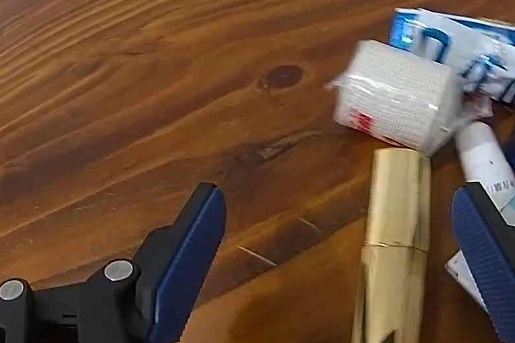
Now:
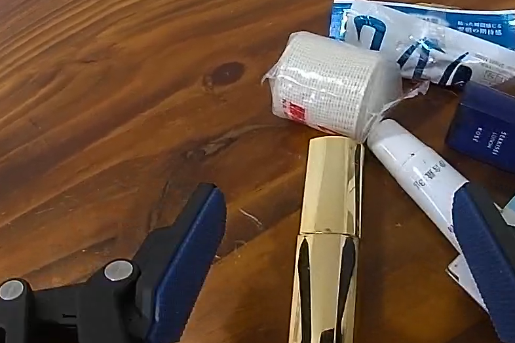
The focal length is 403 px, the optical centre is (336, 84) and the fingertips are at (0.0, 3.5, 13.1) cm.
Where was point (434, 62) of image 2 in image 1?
[495, 78]
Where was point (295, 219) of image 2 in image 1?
[356, 229]
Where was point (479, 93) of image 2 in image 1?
out of view
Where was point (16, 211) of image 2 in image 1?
[53, 205]
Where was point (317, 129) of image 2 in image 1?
[382, 140]
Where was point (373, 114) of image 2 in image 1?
[446, 130]
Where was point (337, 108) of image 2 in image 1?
[406, 120]
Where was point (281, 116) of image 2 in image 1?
[344, 125]
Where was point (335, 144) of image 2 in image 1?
[400, 156]
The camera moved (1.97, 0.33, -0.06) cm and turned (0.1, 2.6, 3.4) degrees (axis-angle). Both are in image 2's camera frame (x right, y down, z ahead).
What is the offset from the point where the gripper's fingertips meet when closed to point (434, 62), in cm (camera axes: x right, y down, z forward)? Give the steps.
In image 1: (495, 78)
Lens distortion: too large to triangulate
Estimated depth ≈ 17.3 cm
Right of the camera = (x − centre x) × depth / focal length = (434 − 336) × 17.3 / 403 = 4.2 cm
Down from the camera = (y − centre y) × depth / focal length = (62 − 84) × 17.3 / 403 = -0.9 cm
From the fingertips = (right, down, depth) − fingertips = (4.2, -0.9, 17.3) − (0.0, 3.5, 13.1) = (4.2, -4.4, 4.2) cm
Would closing now pinch that exact spot? no
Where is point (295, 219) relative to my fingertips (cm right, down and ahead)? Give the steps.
In image 1: (356, 229)
Lens distortion: small
Corrected for the turn = (356, 229) rotated by (-0.1, -2.6, -3.4) degrees = (346, 229)
Disparity in x = 346 − 295 = 51 px
Pixels from centre = 346 − 336 = 10 px
Depth = (focal length × move right − pixels from centre × move ahead) / disparity = (403 × 1.97 − 10 × (-0.06)) / 51 = (793.91 − (-0.6)) / 51 = 794.51 / 51 = 15.6 cm
Right of the camera ≈ -1.7 cm
Down from the camera ≈ 5.5 cm
From the fingertips = (right, down, depth) − fingertips = (-1.7, 5.5, 15.6) − (0.0, 3.5, 13.1) = (-1.7, 2.0, 2.5) cm
Would closing now pinch that exact spot? no
